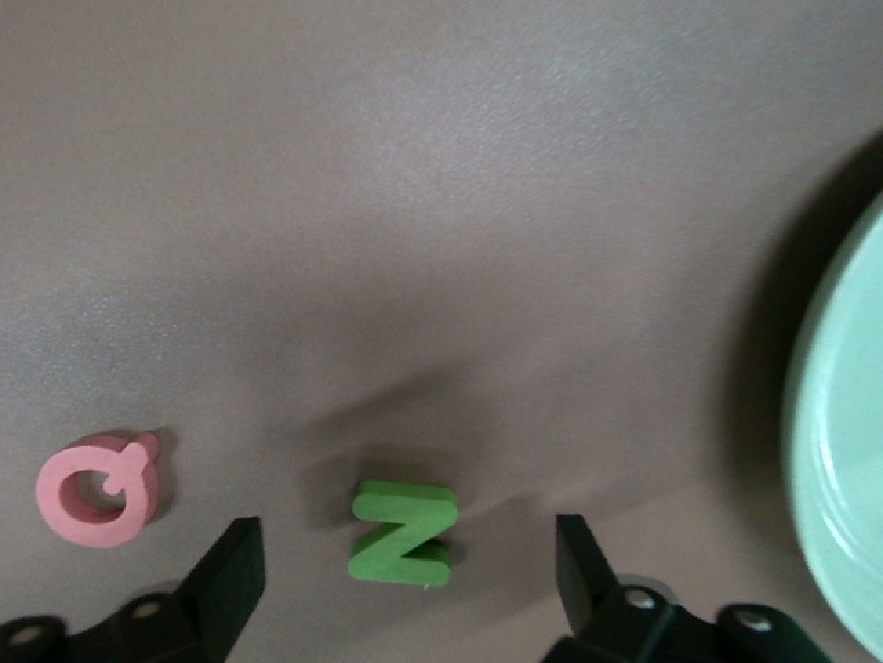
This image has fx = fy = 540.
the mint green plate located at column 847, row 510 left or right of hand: right
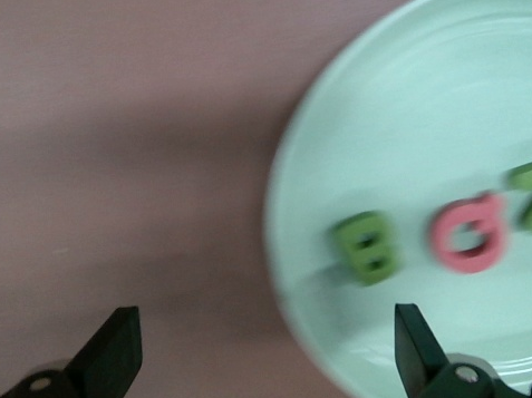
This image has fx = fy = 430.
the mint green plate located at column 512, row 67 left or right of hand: right
